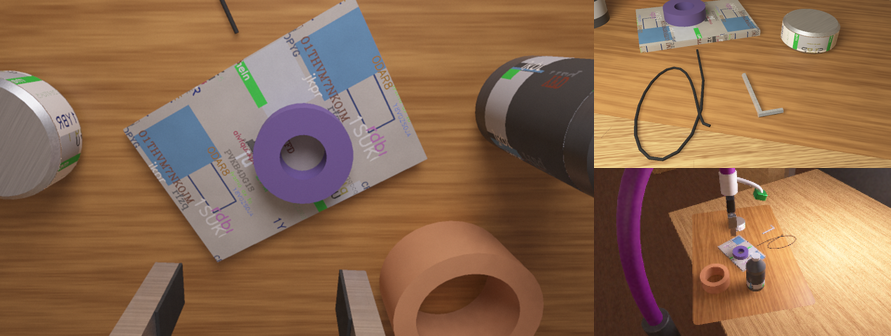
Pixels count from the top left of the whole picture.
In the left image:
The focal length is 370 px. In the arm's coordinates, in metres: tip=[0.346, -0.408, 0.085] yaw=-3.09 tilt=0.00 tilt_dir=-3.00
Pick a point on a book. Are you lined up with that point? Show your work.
Book: pixel (238, 104)
Spot straight below the gripper: (273, 189)
Gap right in the image ≈ -0.027 m
Gap up in the image ≈ 0.055 m
Image right, in the arm's axes = (cos(yaw), sin(yaw)) = (cos(-3.09), sin(-3.09)) = (-0.999, -0.052)
Image up, in the arm's axes = (-sin(yaw), cos(yaw)) = (0.052, -0.999)
Move = gap right · image right + gap up · image up = -0.027 · (-0.999, -0.052) + 0.055 · (0.052, -0.999) = (0.030, -0.054) m
Target = tip + move = (0.346, -0.408) + (0.030, -0.054) = (0.376, -0.462) m
Length of the move = √(0.030² + (-0.054)²) = 0.062 m
Lined up (within 0.02 m)? 0.062 ≥ 0.02, so no
